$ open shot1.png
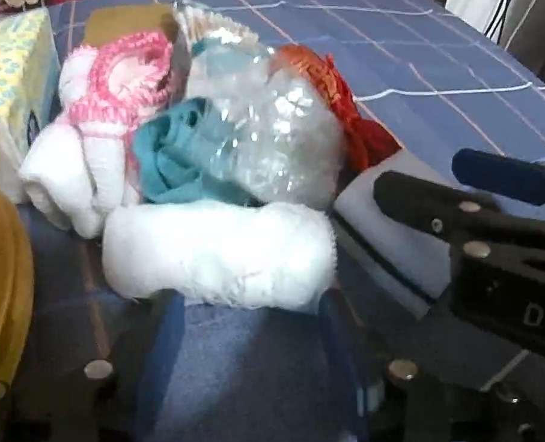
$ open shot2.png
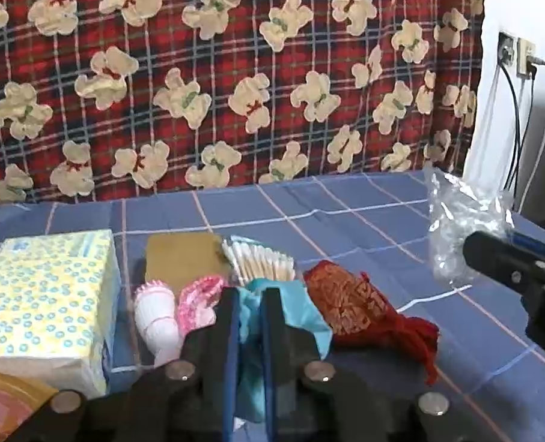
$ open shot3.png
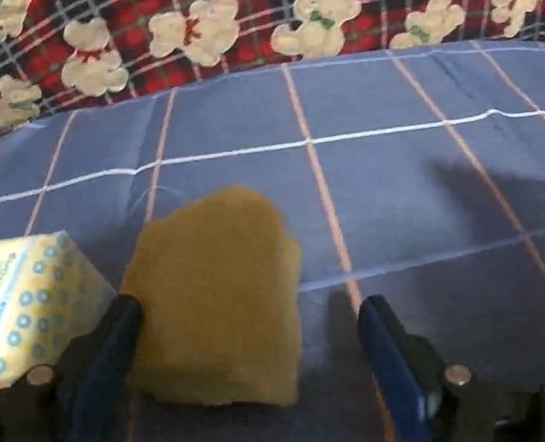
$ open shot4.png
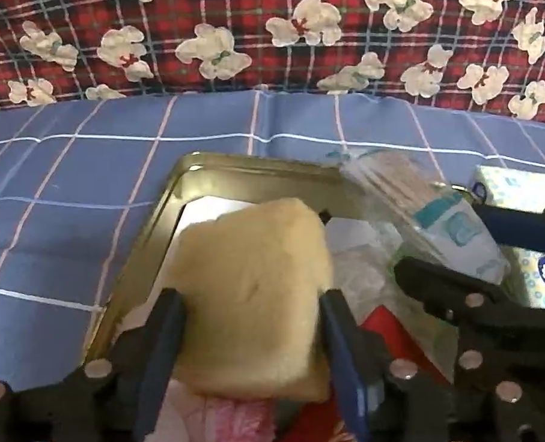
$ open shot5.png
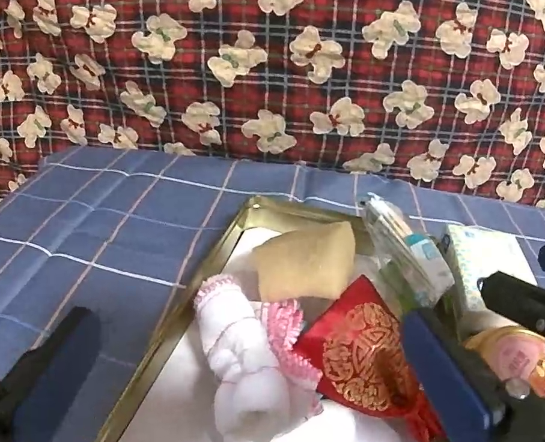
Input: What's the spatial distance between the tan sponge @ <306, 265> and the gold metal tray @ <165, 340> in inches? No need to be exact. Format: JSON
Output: {"estimate_in": 4}
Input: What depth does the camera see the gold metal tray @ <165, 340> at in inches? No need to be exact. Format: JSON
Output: {"estimate_in": 9}
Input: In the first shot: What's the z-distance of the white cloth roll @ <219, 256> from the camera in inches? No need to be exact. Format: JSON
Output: {"estimate_in": 4}
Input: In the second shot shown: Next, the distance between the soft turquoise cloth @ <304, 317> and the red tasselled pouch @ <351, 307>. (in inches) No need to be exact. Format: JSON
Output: {"estimate_in": 4}
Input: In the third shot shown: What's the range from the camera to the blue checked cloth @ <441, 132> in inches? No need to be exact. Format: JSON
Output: {"estimate_in": 8}
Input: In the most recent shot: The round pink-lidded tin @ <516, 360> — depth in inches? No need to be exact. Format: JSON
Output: {"estimate_in": 8}
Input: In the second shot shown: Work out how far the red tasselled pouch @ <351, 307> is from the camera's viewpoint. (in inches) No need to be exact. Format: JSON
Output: {"estimate_in": 9}
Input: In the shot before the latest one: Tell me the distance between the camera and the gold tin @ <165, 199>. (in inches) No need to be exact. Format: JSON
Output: {"estimate_in": 8}
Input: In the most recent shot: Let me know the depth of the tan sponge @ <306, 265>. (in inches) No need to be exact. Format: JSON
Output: {"estimate_in": 9}
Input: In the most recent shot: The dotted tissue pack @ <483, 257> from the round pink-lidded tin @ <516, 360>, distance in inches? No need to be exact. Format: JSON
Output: {"estimate_in": 5}
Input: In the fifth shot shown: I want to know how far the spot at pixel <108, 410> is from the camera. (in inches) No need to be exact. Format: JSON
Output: {"estimate_in": 8}
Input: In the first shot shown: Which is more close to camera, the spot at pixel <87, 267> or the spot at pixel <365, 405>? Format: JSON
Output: {"estimate": "spot at pixel <365, 405>"}
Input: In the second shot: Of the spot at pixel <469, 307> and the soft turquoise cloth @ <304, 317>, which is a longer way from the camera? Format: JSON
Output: {"estimate": "spot at pixel <469, 307>"}
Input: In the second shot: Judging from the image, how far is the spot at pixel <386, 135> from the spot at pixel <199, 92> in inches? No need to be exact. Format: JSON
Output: {"estimate_in": 12}
